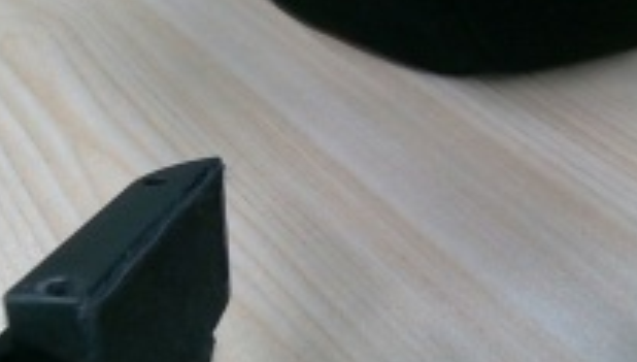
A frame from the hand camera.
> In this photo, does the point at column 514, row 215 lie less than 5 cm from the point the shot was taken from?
No.
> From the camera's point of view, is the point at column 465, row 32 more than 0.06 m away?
Yes.
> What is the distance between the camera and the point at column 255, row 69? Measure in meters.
0.172 m.
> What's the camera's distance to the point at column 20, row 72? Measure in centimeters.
19.3 cm.
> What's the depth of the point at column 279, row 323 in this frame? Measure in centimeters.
13.0 cm.
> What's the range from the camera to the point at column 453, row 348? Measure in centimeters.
11.9 cm.
